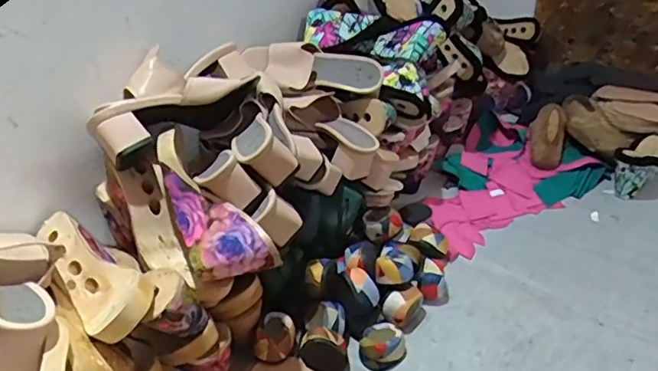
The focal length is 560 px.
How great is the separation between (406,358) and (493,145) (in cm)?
55.6

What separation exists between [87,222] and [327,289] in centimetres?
33.4

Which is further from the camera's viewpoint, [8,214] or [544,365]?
[544,365]

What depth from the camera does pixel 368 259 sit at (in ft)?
2.715

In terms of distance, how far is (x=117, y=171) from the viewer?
0.671 metres

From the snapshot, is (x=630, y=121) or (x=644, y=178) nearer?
(x=644, y=178)

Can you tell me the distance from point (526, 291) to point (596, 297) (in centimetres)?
9.6

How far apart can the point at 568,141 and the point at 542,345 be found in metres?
0.483

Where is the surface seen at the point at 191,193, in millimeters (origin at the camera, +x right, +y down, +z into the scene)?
(-164, 10, 674)

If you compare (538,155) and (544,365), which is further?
(538,155)

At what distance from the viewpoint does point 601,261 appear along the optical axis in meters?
0.868

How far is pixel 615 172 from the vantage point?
1004mm

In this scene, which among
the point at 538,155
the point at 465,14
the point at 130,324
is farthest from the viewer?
the point at 538,155

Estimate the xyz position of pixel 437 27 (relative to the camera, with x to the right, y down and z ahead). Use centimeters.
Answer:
(17.5, -25.4, 91.2)

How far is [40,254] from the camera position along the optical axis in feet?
2.140

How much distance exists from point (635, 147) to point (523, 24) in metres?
0.337

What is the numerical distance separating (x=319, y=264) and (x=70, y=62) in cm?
40.3

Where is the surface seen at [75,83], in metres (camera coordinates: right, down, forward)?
(-0.308, -0.123, 0.684)

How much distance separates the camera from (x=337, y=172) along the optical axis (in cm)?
82.4

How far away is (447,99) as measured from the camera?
103.5 cm

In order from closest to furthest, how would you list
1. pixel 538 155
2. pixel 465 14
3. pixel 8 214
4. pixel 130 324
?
pixel 130 324 → pixel 8 214 → pixel 465 14 → pixel 538 155

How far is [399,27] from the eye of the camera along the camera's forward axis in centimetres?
94.6

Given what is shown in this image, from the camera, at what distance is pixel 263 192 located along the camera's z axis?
0.686 m
